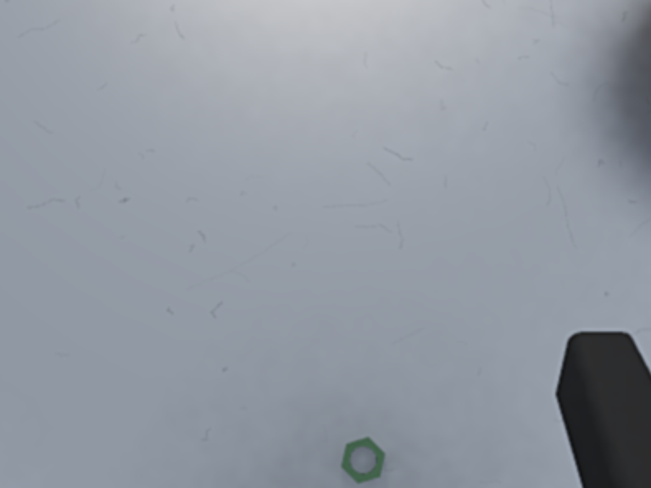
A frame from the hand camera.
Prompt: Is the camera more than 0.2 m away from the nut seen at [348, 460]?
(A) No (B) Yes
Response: (B) Yes

